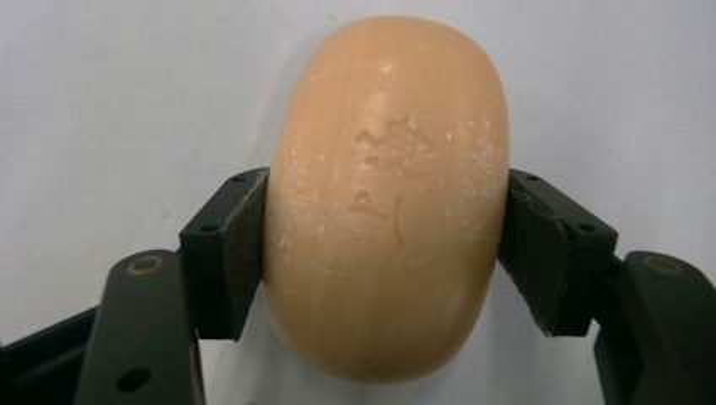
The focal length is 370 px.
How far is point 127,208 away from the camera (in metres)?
0.11

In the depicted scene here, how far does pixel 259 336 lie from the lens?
10.5 centimetres

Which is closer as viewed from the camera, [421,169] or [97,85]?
[421,169]

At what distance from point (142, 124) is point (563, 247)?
11.5cm

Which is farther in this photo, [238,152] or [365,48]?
[238,152]

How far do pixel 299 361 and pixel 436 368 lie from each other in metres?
0.04

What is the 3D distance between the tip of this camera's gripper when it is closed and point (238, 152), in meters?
0.04

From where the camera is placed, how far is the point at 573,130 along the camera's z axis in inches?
4.39

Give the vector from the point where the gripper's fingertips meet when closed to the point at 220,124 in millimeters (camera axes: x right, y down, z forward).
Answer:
(-46, -19, 1)

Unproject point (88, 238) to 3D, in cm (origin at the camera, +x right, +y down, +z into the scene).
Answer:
(-7.8, 1.0, 10.5)

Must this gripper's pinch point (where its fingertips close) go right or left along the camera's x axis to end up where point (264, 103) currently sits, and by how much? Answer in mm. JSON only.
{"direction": "left", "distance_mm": 33}

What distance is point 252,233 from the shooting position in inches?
3.30

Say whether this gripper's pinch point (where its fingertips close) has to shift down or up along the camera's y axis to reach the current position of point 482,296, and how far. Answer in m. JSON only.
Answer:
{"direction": "down", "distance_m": 0.026}

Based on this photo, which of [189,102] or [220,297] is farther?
[189,102]

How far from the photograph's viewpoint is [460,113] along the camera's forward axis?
7.8 centimetres

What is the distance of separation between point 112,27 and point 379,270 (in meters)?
0.11

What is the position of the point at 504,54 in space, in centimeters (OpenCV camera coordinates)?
(4.5, -4.6, 11.3)

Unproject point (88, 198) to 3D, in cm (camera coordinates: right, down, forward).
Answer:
(-7.9, -0.1, 10.6)

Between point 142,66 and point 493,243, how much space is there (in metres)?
0.11

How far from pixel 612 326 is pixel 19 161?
6.14 inches

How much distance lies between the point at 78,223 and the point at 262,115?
6.2cm

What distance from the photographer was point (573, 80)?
0.11 meters

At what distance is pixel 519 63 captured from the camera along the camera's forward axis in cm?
11.3

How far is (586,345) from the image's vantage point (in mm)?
107

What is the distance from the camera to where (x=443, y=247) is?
76mm
